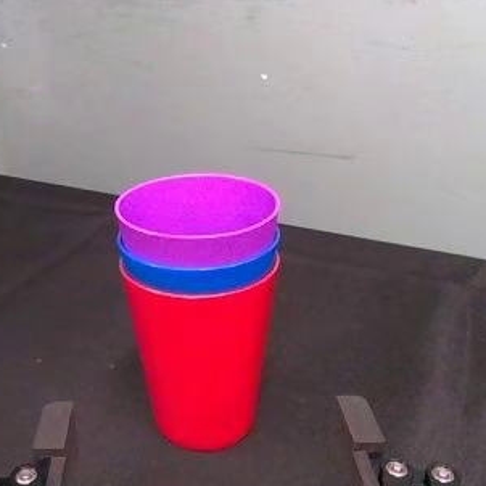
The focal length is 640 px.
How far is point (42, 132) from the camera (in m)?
0.94
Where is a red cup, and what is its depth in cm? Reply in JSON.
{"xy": [201, 343], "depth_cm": 23.5}
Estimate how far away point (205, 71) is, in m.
0.77
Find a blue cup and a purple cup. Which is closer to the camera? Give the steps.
Blue cup: at (224, 279), depth ≈ 22.5 cm
Purple cup: at (195, 219), depth ≈ 27.3 cm
Comparison: 22.5 < 27.3
Answer: blue cup
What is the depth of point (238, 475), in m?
0.26
